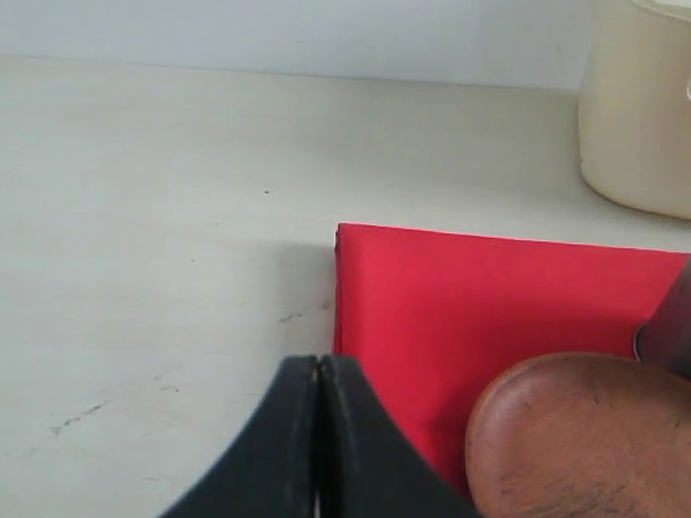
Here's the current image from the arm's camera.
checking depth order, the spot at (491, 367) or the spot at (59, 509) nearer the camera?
The spot at (59, 509)
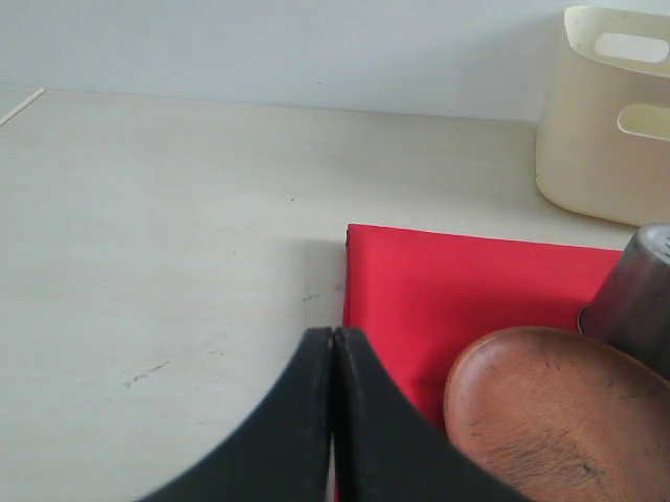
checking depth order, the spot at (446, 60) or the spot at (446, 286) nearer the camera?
The spot at (446, 286)
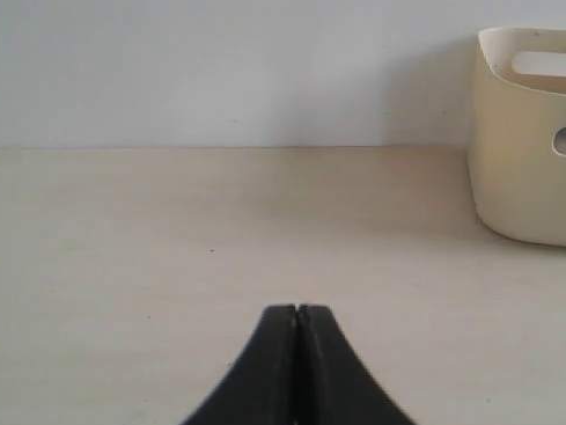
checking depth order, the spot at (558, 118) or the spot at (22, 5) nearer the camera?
The spot at (558, 118)
